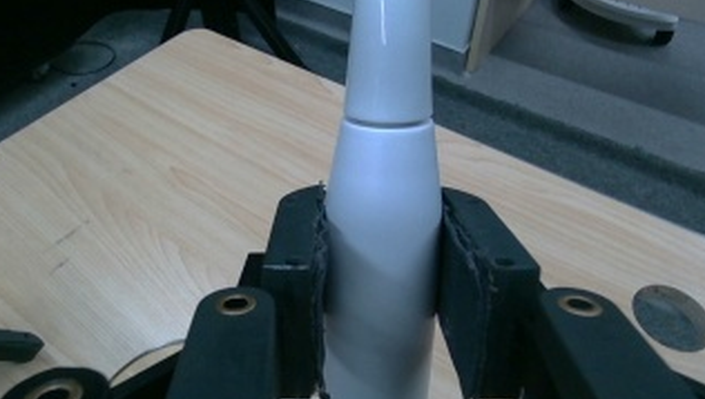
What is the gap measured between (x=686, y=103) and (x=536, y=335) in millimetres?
1646

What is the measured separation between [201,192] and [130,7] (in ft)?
4.864

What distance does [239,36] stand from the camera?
1.558m

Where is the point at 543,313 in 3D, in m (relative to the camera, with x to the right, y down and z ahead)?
(0.027, 0.016, 0.069)

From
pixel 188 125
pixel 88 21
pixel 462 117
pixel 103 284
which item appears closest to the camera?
pixel 103 284

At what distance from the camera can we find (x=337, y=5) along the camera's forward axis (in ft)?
5.204

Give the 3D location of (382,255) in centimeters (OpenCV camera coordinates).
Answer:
(0.5, 1.0, 8.8)

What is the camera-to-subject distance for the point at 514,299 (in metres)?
0.074

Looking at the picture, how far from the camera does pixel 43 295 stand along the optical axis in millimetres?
339

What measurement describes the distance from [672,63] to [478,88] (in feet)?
2.078

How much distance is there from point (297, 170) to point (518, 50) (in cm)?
136.6

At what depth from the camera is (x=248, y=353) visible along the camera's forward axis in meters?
0.060

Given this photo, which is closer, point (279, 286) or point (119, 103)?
point (279, 286)

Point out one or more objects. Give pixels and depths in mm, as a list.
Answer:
- round metal plate (670, 317): 343 mm

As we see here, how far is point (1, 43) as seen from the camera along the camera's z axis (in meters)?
1.301

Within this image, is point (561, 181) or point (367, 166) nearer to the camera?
point (367, 166)

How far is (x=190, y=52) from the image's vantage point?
53.7 centimetres

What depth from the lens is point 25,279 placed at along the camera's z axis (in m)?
0.348
